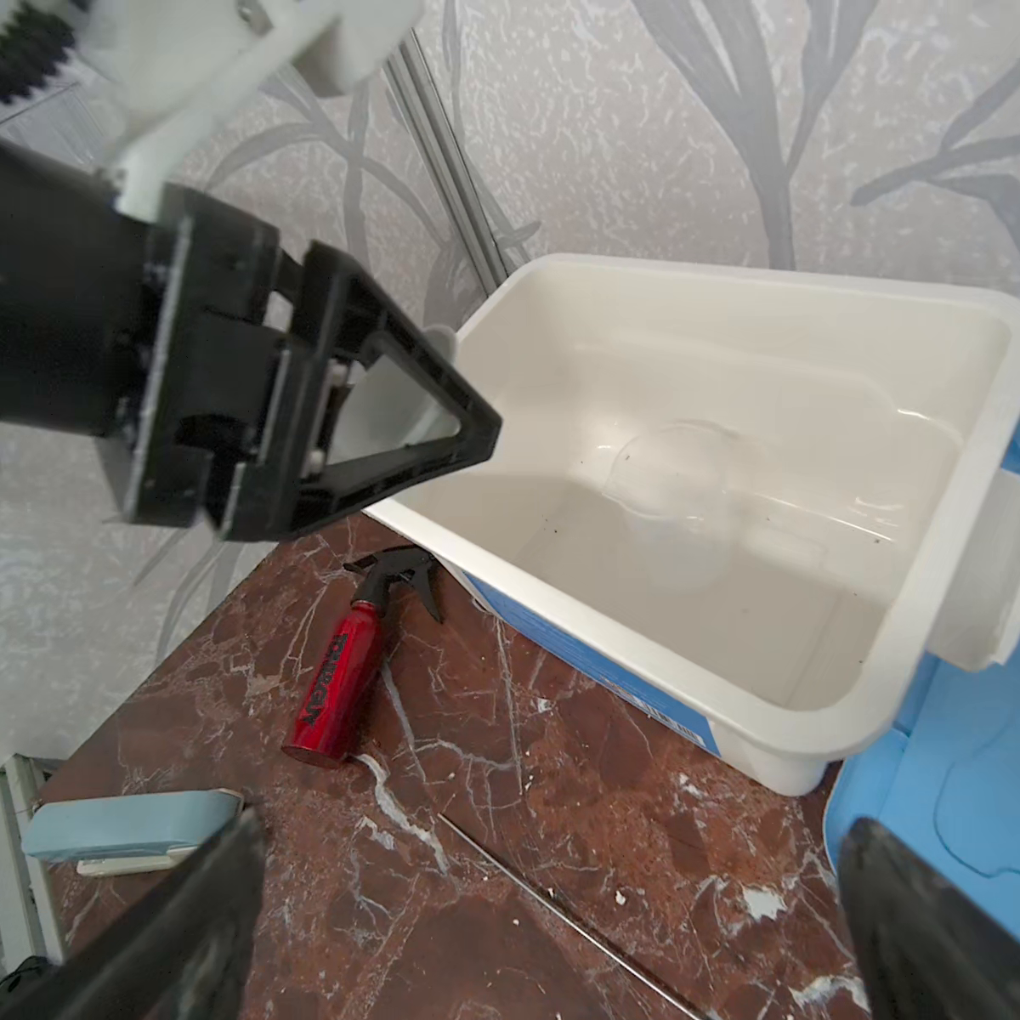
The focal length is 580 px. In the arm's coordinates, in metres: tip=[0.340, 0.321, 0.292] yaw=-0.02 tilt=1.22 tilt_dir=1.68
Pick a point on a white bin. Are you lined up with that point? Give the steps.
White bin: pixel (862, 384)
Going straight down, the gripper lands at: (721, 986)
Offset right in the picture ≈ 0.148 m
Offset up in the picture ≈ 0.250 m
Picture right, in the arm's axes = (cos(yaw), sin(yaw)) = (cos(-0.02), sin(-0.02)) = (1.000, -0.020)
Picture up, in the arm's axes = (-sin(yaw), cos(yaw)) = (0.020, 1.000)
Move = offset right × picture right + offset up × picture up = 0.148 × (1.000, -0.020) + 0.250 × (0.020, 1.000) = (0.153, 0.247) m
Goal = tip + move = (0.340, 0.321) + (0.153, 0.247) = (0.493, 0.568) m
Distance to move = √(0.153² + 0.247²) = 0.291 m
Lined up (within 0.02 m)? 0.291 ≥ 0.02, so no
